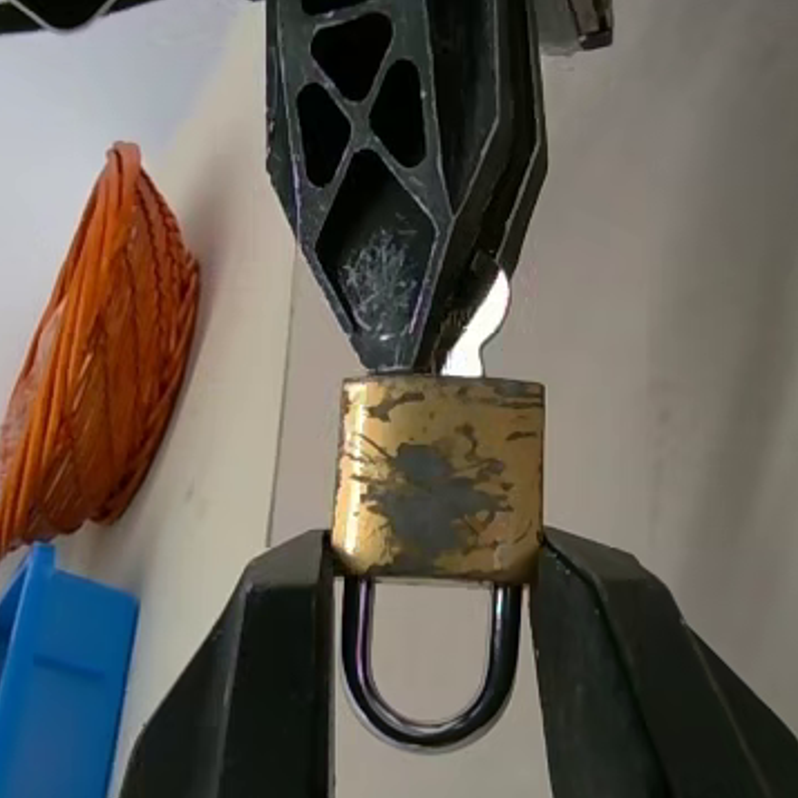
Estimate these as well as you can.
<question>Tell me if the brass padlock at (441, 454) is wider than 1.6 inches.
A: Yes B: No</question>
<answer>B</answer>
